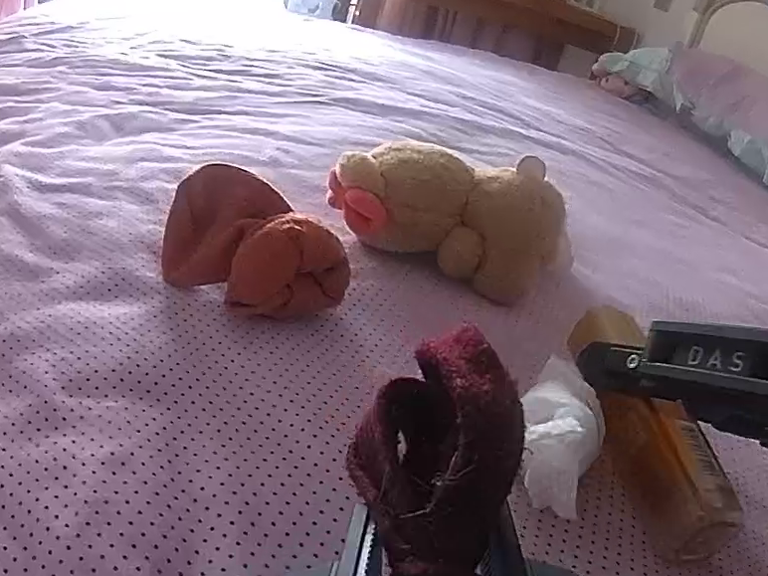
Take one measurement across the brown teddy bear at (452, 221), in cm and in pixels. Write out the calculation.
Actual size ≈ 12.5 cm
Opposite edges: (332, 206), (563, 236)
Apparent size = √((563 - 332)² + (236 - 206)²) = 233 px
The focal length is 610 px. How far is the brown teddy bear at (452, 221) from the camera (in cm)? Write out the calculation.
Distance = focal length × actual size / apparent size = 610 × 12.5 / 233 = 32.7 cm
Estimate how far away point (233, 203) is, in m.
0.257
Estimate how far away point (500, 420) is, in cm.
10.3
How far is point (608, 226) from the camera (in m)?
0.506
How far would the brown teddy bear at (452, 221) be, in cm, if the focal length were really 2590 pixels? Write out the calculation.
Distance = focal length × actual size / apparent size = 2590 × 12.5 / 233 = 138.9 cm
